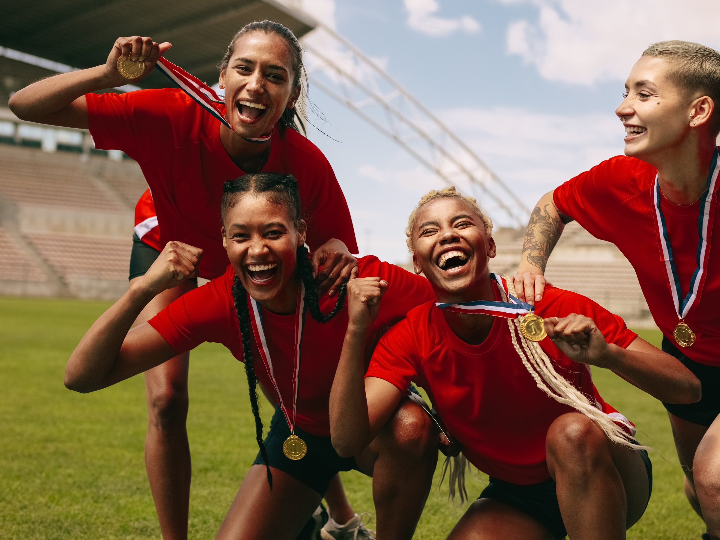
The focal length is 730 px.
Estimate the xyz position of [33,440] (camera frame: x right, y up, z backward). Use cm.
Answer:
(-253, -132, -567)

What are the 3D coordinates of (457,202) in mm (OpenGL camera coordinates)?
(373, 256, -2809)

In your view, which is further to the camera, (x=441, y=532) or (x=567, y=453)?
(x=441, y=532)

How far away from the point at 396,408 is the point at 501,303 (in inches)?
23.3

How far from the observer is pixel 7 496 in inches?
162

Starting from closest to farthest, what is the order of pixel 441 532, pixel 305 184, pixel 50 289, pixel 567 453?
pixel 567 453
pixel 305 184
pixel 441 532
pixel 50 289

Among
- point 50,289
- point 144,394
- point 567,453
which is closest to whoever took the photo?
point 567,453

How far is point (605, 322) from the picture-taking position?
2.68 m

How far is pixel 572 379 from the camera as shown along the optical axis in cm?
281

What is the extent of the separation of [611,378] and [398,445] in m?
9.49

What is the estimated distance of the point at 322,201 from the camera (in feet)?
10.8

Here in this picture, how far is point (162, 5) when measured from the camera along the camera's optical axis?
94.8 feet

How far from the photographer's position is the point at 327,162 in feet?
11.0

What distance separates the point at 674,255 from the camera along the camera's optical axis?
9.93 feet

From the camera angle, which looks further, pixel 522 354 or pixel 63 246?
pixel 63 246

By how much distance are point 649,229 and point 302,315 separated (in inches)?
59.4

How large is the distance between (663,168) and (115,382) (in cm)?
233

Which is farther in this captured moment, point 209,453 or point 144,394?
point 144,394

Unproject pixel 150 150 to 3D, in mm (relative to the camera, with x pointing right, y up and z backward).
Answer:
(-893, 510, -3122)

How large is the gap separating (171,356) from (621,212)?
80.2 inches

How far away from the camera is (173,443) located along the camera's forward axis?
3454mm

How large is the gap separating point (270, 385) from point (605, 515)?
1601 millimetres

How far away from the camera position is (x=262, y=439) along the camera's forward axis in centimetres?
318
